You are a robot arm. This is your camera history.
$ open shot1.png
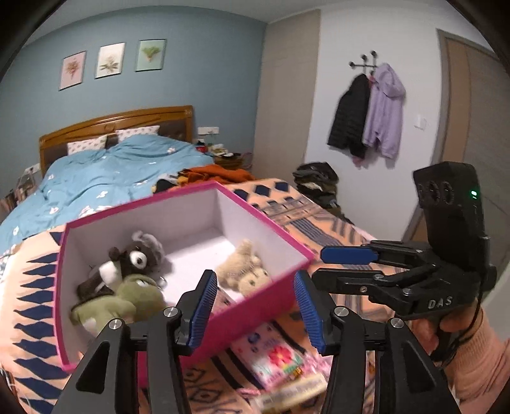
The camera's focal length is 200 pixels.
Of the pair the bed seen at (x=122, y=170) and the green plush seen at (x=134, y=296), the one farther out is the bed.
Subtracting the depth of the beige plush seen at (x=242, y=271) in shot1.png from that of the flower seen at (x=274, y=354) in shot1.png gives -9.7 cm.
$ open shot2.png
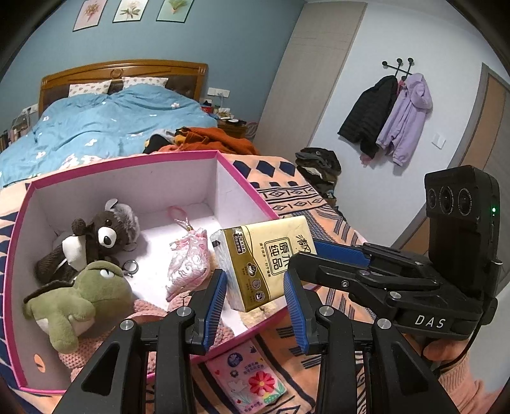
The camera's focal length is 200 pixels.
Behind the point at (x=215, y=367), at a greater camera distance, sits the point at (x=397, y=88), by 70.7 cm.
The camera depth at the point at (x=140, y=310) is 16.4 cm.
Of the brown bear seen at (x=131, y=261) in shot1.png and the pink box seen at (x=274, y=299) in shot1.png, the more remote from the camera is the brown bear.
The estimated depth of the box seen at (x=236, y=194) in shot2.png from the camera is 26.3 cm.
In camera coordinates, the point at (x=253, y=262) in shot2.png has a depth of 11.8 cm.
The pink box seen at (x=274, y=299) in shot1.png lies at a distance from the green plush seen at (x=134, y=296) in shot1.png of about 16.4 cm.
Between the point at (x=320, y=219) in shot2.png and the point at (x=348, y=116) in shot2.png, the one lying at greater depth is the point at (x=348, y=116) in shot2.png.
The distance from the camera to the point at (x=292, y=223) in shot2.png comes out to 14.3 cm.
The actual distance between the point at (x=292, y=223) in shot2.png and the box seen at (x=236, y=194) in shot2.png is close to 13.7 cm.
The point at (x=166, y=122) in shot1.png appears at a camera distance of 163.9 cm.
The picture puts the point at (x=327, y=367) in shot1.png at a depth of 17.4 cm.
